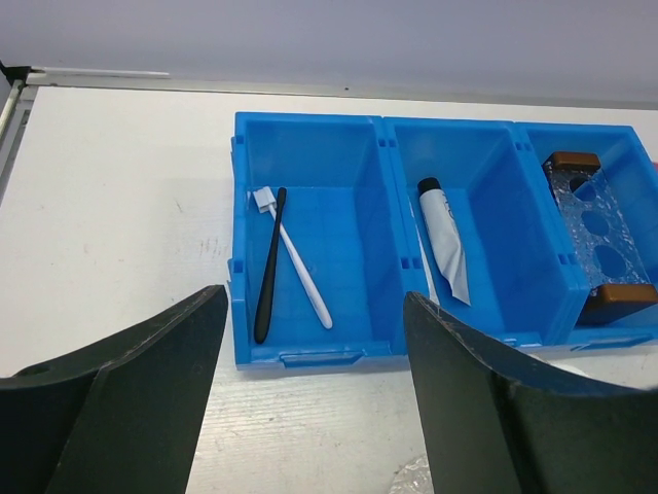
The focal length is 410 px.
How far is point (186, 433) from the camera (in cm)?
11.1
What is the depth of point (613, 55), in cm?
59.9
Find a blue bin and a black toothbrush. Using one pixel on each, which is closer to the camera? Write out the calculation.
Blue bin: at (330, 160), depth: about 45.4 cm
Black toothbrush: at (263, 311), depth: about 40.6 cm
Depths: 40.6 < 45.4
Closer to the camera: black toothbrush
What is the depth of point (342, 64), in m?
0.58
